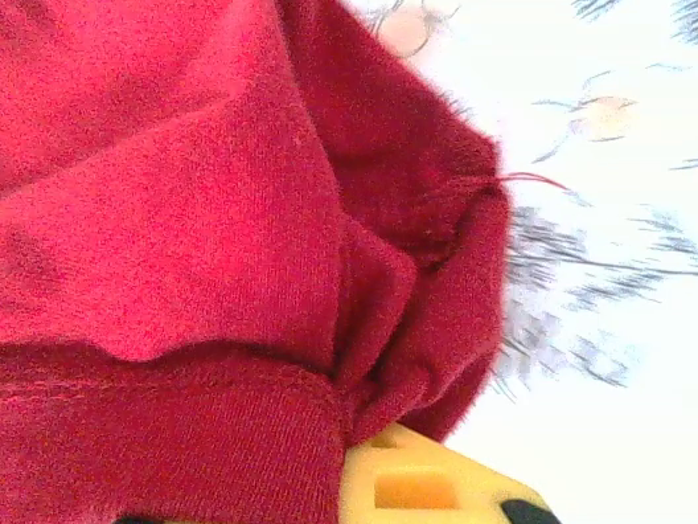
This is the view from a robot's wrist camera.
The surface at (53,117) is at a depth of 4.8 inches.
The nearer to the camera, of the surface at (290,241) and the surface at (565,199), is the surface at (290,241).
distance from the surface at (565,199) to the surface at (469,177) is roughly 0.8 inches
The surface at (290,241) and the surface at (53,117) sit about 3.1 inches from each other.
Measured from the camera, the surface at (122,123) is 4.7 inches away.
